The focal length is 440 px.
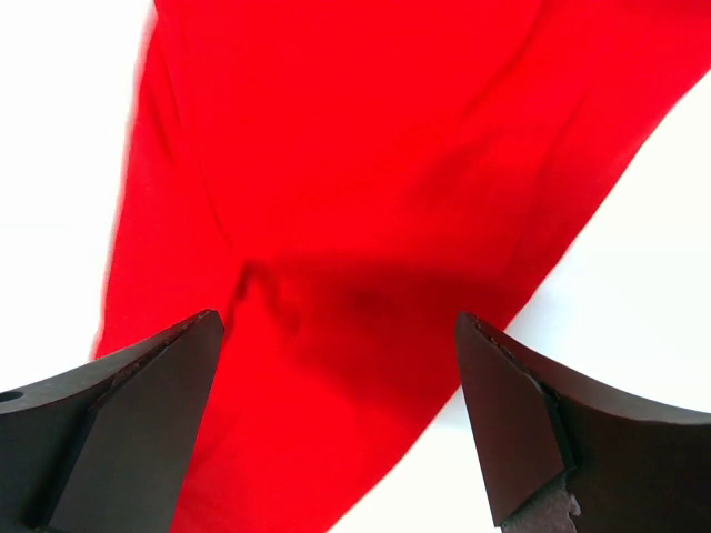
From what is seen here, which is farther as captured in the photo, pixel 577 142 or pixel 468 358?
pixel 577 142

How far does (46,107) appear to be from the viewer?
27.0cm

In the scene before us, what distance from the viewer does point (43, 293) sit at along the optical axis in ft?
1.029

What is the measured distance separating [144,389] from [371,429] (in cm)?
18.4

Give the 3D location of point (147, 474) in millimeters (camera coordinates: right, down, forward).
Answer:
(-47, 46, 98)

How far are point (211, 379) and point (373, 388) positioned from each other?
12.4cm

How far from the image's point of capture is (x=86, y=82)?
0.842ft

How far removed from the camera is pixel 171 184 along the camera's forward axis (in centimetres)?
24.5

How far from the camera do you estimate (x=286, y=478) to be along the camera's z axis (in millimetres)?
288

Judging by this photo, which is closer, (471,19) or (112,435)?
(112,435)

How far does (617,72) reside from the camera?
6.56 inches

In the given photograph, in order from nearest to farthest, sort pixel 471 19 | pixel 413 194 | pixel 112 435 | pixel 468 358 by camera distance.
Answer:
pixel 112 435
pixel 468 358
pixel 471 19
pixel 413 194

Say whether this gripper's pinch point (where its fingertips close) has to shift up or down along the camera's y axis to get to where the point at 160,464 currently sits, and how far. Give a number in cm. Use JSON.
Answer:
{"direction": "down", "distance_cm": 3.0}

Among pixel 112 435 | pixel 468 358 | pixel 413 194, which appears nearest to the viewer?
pixel 112 435

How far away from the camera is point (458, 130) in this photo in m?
0.190

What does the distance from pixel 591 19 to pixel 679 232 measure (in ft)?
0.327

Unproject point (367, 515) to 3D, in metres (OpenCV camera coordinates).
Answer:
(0.007, 0.158, 0.281)

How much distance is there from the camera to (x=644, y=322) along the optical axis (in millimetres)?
206

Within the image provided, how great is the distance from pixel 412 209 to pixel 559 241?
0.069m

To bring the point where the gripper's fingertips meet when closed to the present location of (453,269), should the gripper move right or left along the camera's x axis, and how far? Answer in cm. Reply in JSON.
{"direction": "right", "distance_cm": 5.3}

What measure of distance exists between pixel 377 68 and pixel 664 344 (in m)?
0.187

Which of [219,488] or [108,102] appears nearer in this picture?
[108,102]

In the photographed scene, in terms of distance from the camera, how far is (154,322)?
28.0cm

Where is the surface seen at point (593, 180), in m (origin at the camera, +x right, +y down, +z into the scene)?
(0.103, -0.040, 0.187)

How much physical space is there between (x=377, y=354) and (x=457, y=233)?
81 mm

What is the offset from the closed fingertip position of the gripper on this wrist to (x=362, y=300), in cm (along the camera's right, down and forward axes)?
(1.0, -0.2, 8.1)

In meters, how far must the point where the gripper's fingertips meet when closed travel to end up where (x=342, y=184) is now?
0.089
